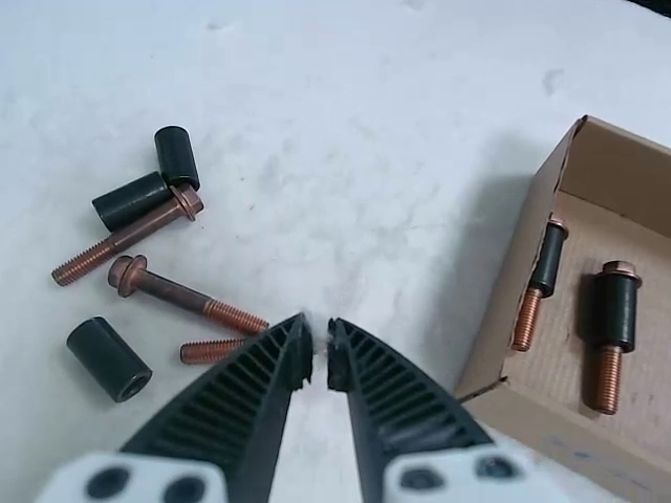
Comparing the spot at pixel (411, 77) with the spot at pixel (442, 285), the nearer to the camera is the spot at pixel (442, 285).
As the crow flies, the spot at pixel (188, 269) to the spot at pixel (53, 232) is 70 millimeters.
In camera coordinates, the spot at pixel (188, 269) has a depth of 228 millimeters.
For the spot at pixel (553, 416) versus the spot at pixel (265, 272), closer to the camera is the spot at pixel (553, 416).
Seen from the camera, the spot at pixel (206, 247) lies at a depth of 234 millimeters.
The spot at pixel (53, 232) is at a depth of 233 millimeters.
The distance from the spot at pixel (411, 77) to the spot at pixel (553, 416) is 212 millimeters.
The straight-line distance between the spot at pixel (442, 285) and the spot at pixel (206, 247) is 119 millimeters.
